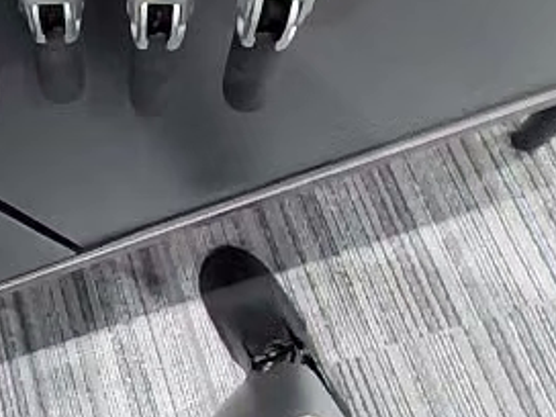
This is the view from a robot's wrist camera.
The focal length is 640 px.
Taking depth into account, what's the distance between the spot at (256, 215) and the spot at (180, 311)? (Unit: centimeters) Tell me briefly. ~11.5 cm
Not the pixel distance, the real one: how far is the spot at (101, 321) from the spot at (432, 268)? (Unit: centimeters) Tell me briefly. About 29.7 cm apart.
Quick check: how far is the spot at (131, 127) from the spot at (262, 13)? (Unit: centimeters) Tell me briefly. 10.7 cm
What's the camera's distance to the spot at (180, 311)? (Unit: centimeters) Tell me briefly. Around 59.9 cm.
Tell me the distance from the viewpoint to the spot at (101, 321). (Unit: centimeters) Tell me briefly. Maybe 59.8 cm.
